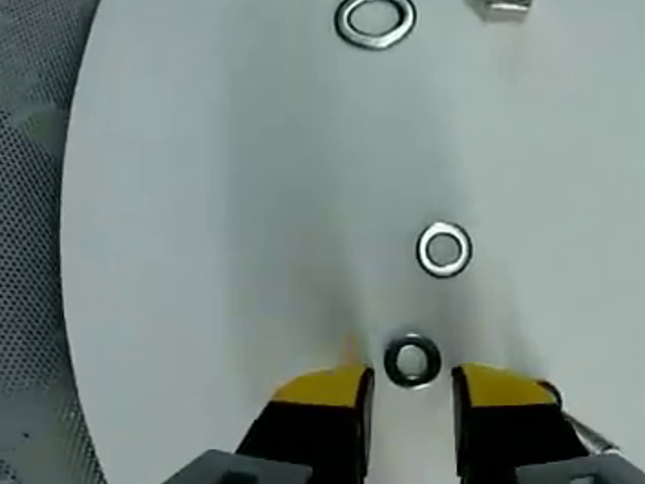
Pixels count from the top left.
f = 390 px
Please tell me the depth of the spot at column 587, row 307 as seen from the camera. I'd say 4.5 in.
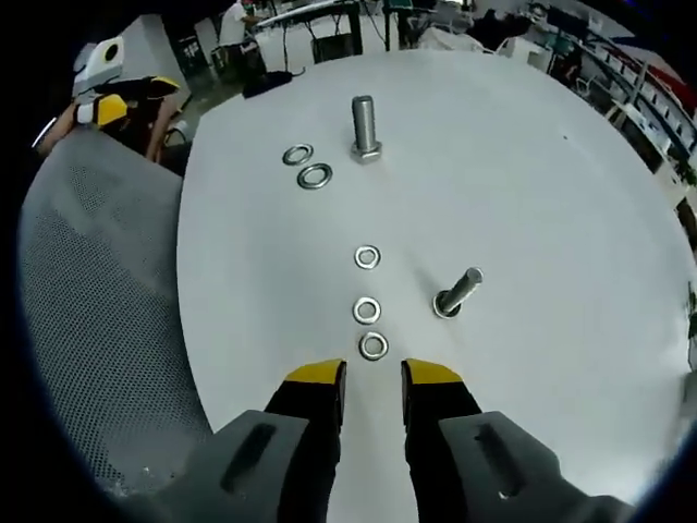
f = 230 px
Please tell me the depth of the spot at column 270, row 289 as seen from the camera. I'd say 6.6 in.
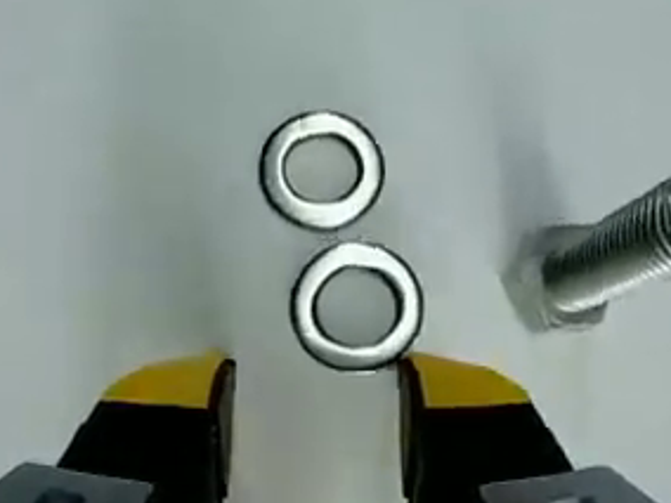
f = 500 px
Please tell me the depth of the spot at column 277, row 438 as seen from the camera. I'd say 5.1 in.
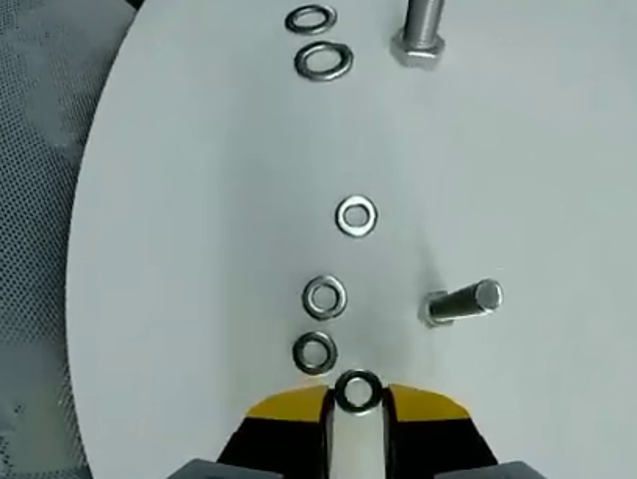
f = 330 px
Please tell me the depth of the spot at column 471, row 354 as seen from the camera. I'd say 5.1 in.
